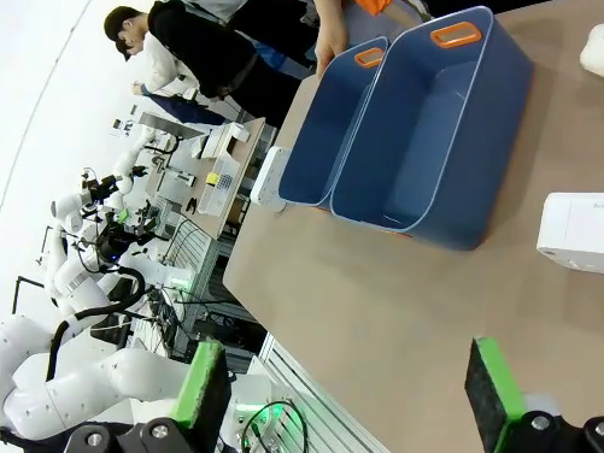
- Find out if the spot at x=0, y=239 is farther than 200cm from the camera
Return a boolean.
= true
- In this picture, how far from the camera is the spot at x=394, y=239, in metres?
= 0.575
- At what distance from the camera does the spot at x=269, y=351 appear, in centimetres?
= 110.7
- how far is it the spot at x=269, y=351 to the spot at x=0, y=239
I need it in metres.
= 3.825
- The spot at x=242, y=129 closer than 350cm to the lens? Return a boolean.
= true
